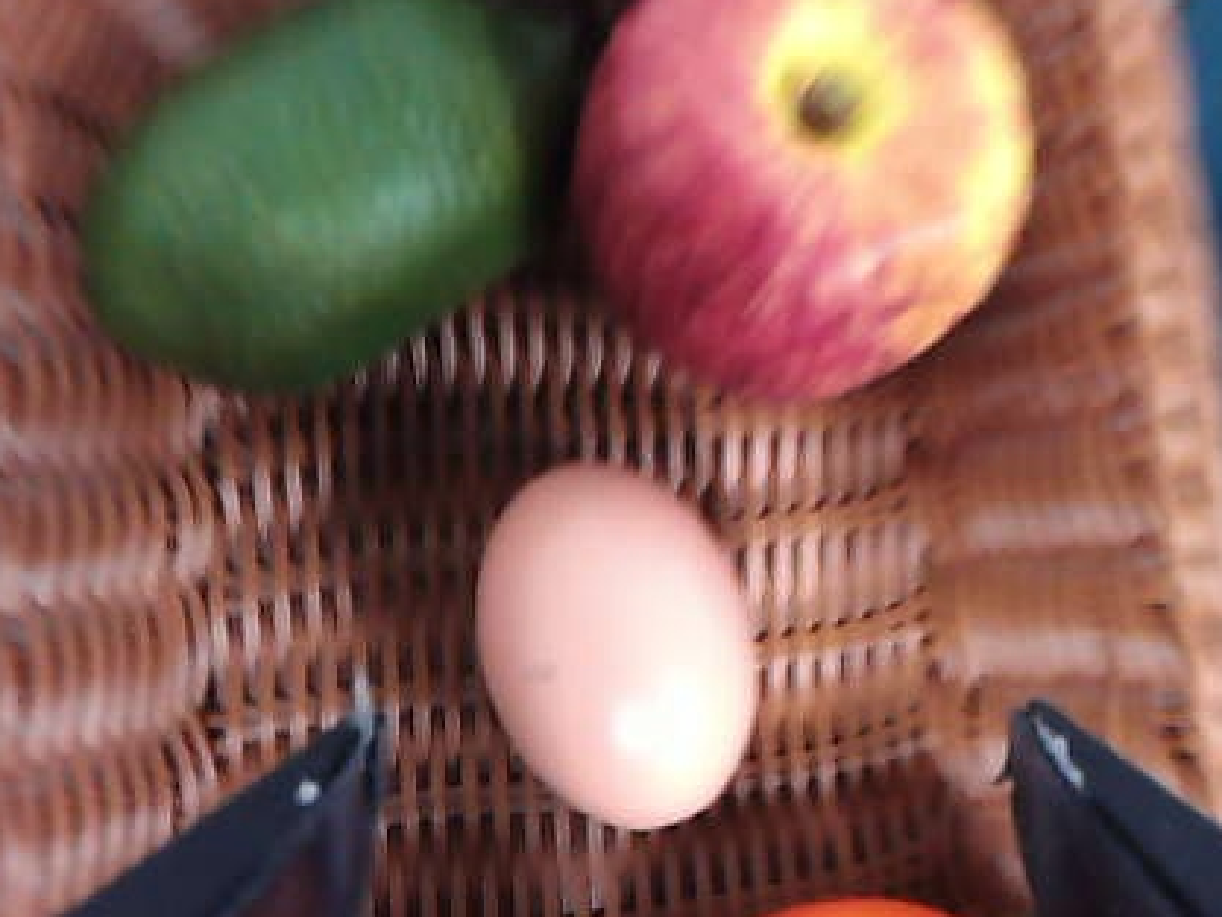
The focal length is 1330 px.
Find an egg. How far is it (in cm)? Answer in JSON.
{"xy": [616, 640], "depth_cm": 20.4}
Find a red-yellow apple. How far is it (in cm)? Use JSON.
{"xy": [804, 150], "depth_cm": 18.7}
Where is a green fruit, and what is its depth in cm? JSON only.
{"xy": [309, 177], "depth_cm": 19.1}
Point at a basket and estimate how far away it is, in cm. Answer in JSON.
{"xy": [1, 578], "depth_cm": 19.3}
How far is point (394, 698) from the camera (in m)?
0.238
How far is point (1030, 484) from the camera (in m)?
0.231
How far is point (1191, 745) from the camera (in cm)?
20.5
